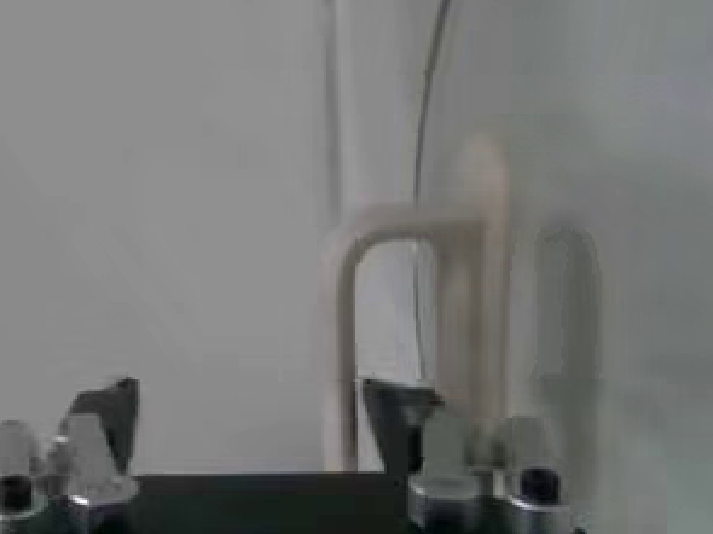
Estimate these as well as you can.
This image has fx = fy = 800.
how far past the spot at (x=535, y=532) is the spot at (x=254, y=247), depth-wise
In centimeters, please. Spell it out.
forty-two centimetres
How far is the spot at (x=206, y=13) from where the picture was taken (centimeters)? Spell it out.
fifty-four centimetres
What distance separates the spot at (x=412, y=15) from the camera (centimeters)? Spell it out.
thirty-eight centimetres
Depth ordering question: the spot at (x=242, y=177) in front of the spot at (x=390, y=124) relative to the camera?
nope
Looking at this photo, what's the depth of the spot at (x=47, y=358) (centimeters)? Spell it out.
fifty-eight centimetres
